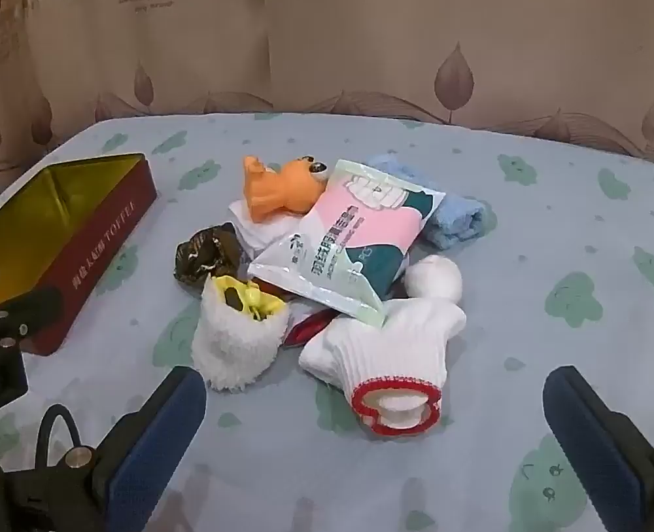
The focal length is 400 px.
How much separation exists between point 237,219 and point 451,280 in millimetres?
188

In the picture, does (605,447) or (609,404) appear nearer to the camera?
(605,447)

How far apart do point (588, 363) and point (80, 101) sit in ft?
2.90

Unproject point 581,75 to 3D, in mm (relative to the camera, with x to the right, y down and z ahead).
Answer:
(309, -237, 385)

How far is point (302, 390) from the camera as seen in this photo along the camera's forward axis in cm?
23.4

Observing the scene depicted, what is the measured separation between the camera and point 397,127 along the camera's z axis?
0.50 metres

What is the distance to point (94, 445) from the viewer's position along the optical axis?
0.20m

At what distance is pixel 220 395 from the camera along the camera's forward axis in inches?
9.17

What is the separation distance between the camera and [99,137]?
1.944 ft

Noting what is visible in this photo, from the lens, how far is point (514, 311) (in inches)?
10.37

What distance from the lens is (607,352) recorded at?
225 mm

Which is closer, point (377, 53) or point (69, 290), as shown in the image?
point (69, 290)

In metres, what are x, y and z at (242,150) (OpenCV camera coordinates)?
(-0.108, -0.143, 0.486)

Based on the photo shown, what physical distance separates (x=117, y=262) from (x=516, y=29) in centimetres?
50.5

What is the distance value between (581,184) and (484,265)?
20.6 centimetres

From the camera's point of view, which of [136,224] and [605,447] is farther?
[136,224]

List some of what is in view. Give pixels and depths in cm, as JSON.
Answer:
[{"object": "orange toy", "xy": [278, 192], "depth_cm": 31.4}, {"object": "fluffy white sock", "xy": [239, 339], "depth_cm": 21.9}, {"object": "red cuff", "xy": [394, 381], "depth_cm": 18.0}, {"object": "blue towel", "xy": [455, 218], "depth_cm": 29.7}, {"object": "dark brown pouch", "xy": [206, 254], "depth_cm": 29.9}, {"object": "wipes packet", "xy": [357, 241], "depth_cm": 25.1}]

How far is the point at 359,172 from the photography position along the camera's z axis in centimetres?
31.2
